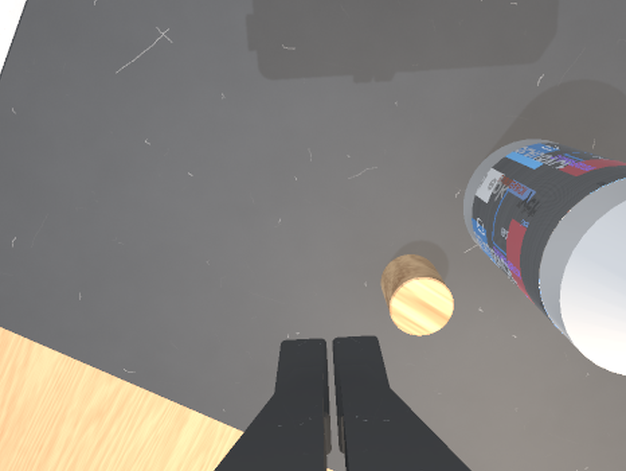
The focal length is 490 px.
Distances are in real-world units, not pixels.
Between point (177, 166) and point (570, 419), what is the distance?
0.281m

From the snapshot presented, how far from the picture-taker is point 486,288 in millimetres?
282

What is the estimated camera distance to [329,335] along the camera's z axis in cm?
29.1

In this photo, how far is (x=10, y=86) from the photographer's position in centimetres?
24.3

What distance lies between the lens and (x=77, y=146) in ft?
0.832

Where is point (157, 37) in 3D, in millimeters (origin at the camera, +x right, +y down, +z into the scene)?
(-77, -98, 236)

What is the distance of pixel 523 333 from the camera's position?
0.291 m

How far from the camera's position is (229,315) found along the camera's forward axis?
286mm

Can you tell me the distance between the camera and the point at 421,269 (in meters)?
0.253

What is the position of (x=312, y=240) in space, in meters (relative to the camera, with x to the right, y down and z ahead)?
(0.000, 0.002, 0.271)

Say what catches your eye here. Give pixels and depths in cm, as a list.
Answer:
- bottle (618, 259): 15.0 cm
- cylinder (417, 295): 24.7 cm

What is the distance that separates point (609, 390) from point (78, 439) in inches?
53.10

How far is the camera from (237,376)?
0.299 m
